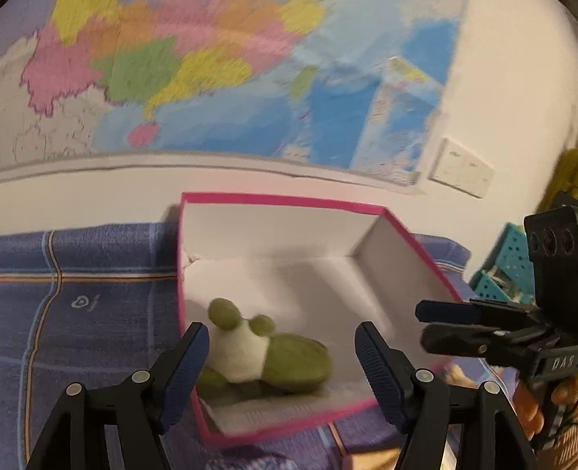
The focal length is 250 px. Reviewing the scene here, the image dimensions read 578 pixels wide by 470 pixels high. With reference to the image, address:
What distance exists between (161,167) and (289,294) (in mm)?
224

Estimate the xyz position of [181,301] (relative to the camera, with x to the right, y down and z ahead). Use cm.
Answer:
(-7.2, 4.4, 15.5)

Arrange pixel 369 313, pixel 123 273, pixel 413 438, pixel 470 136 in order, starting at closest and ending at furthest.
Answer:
pixel 413 438 → pixel 123 273 → pixel 369 313 → pixel 470 136

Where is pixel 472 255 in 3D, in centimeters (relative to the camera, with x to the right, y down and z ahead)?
(59.4, 5.0, 65.8)

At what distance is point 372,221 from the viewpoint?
0.378 metres

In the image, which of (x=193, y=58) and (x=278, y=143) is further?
(x=278, y=143)

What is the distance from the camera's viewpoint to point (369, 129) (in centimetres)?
31.6

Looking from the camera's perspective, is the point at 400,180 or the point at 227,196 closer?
the point at 227,196

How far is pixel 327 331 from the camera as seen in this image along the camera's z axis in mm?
285

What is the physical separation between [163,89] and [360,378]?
375mm

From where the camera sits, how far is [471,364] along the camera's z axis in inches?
11.34

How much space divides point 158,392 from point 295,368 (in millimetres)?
146

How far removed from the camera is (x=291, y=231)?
0.340m

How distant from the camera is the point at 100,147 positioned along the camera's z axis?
0.216 m

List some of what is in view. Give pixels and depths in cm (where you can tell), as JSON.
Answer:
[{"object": "paper sheet", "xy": [281, 410]}, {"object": "wall map", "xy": [199, 65], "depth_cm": 20.9}, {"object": "blue plaid cloth", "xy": [76, 320], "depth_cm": 19.9}, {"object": "green plush frog", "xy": [269, 353], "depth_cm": 19.1}, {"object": "pink-rimmed box", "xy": [281, 201], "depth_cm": 30.6}]

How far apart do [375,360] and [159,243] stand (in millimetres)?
290

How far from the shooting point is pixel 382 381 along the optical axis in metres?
0.068

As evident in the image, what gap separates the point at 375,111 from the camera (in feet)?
0.990
